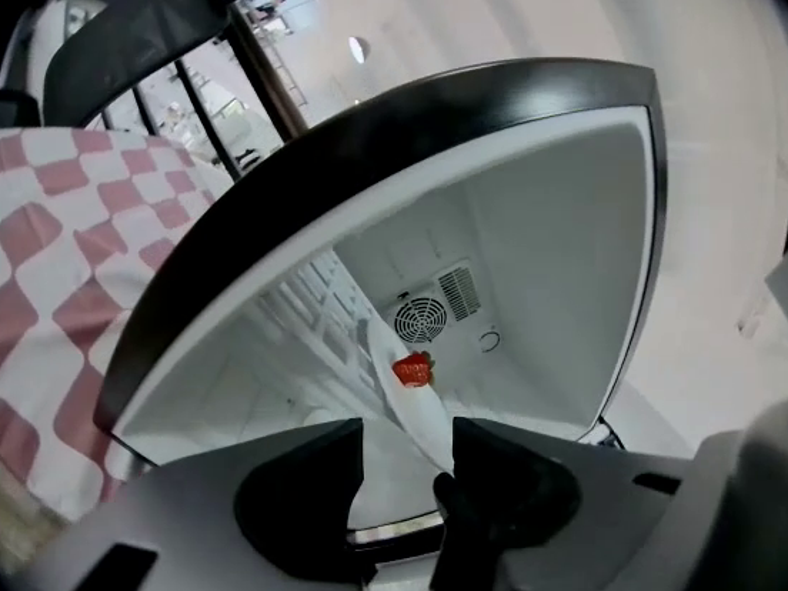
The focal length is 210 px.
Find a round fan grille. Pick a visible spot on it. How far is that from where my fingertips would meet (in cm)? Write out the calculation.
Where the fingertips would meet: at (427, 416), depth ≈ 11.0 cm
Round fan grille: at (420, 320), depth ≈ 30.8 cm
Ahead = object depth - fingertip depth = 30.8 - 11.0 = 19.8 cm
Right of the fingertips ≈ 0.4 cm
Down from the fingertips ≈ -4.9 cm
Straight-line distance = sqrt(ahead^2 + right^2 + down^2) = sqrt(19.8^2 + 0.4^2 + (-4.9)^2) = 20.4 cm
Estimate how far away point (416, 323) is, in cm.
30.9
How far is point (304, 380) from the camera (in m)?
0.331
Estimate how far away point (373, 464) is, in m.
0.351
